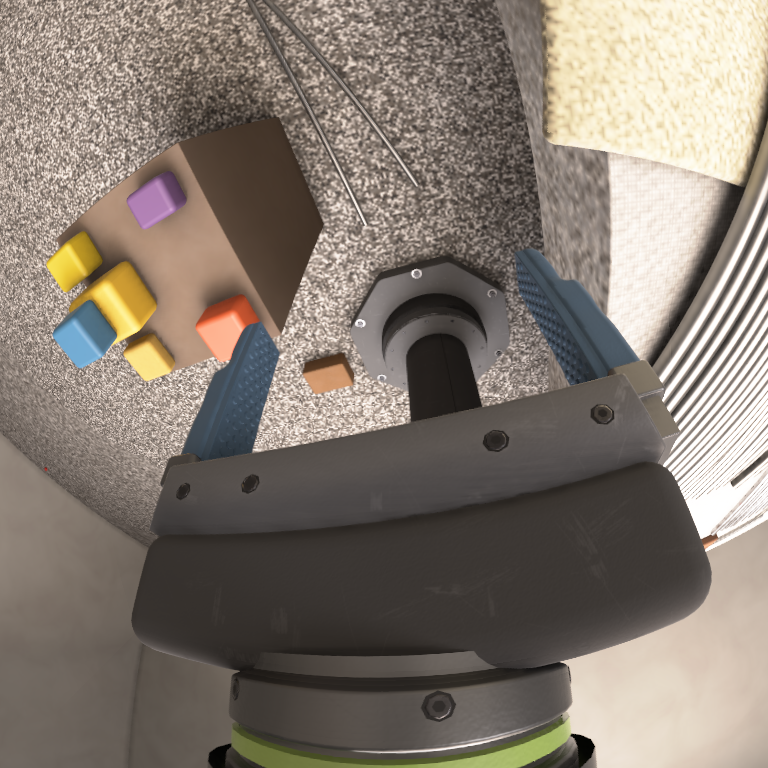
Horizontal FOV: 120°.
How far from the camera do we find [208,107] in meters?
0.614

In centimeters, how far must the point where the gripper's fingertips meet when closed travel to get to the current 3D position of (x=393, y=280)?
80.2

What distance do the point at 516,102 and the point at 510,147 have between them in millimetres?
116

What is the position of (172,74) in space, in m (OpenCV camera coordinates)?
(-0.497, -0.727, 0.536)

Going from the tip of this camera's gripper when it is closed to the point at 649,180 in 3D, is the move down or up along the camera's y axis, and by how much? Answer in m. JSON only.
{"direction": "up", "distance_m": 0.075}

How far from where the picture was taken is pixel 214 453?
10.5 centimetres

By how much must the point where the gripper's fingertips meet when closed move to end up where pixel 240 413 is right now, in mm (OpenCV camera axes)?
(-53, 45, -26)

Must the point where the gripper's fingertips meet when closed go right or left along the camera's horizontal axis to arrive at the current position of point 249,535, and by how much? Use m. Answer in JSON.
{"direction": "left", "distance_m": 0.028}

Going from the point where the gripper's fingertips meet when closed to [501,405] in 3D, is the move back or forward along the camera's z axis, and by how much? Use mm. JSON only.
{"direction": "back", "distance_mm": 83}

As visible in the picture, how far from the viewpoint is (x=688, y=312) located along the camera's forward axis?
17.9 centimetres

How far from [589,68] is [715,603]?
267.1cm

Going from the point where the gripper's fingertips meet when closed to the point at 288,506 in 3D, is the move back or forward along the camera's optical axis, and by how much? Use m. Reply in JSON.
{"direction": "back", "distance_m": 0.085}

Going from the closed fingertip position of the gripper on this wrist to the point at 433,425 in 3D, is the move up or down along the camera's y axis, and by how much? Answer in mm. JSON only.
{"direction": "down", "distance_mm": 42}

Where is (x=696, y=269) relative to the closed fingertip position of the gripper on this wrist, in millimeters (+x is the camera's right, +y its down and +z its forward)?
(204, -41, 20)

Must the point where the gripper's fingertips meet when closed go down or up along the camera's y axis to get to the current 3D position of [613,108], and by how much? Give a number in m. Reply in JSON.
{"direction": "up", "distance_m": 0.089}

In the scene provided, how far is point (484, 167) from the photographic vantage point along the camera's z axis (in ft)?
2.446

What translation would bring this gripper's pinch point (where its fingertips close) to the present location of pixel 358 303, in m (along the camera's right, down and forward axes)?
(-0.074, -0.194, 0.867)

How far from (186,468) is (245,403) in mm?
49

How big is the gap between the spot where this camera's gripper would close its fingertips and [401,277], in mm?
799

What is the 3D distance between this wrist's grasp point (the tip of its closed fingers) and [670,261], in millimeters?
182
